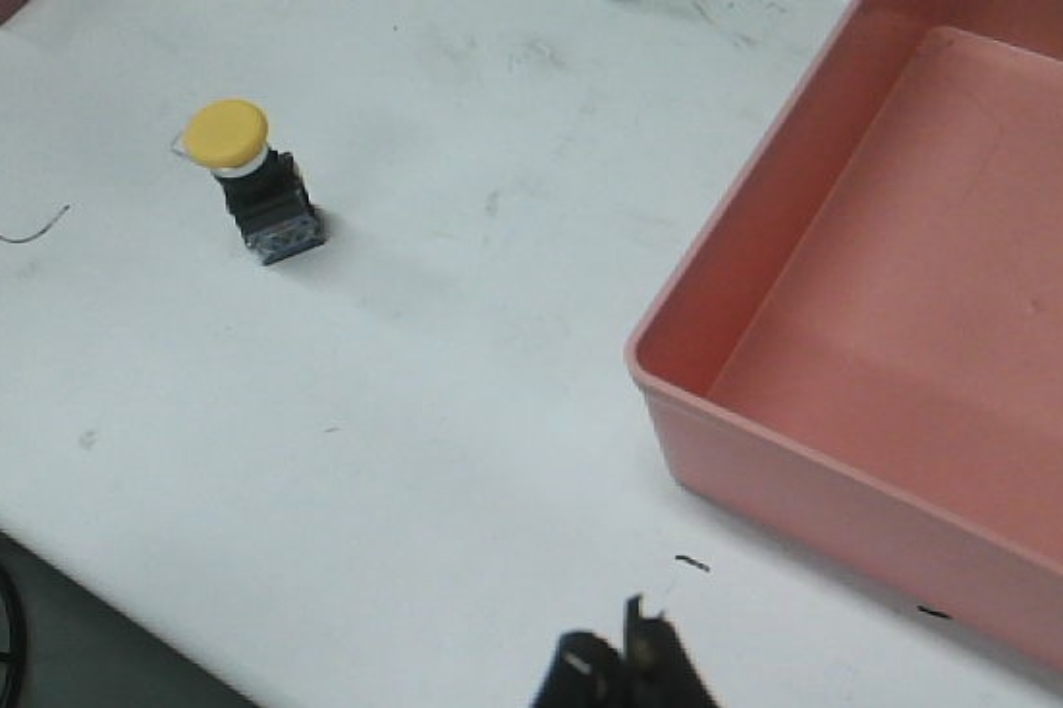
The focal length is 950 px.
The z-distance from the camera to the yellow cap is 42.1 cm.
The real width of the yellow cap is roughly 3.8 cm.
